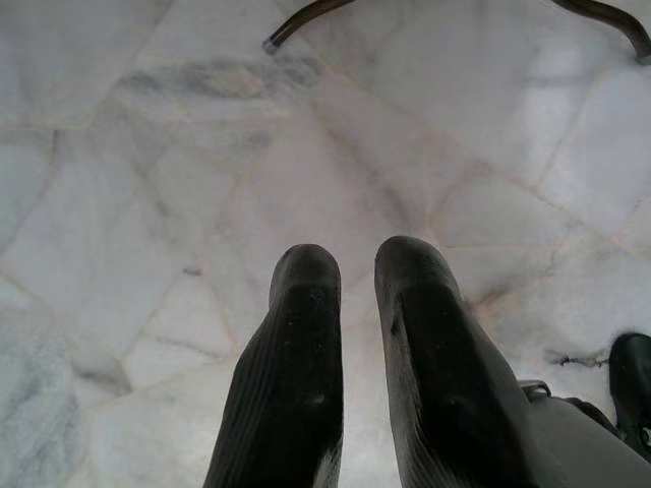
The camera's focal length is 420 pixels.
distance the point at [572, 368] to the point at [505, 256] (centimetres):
19.5
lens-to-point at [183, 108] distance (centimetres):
78.9
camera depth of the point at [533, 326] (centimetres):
63.7
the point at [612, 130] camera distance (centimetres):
66.9
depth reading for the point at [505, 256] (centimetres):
65.7
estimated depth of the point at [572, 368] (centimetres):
62.7
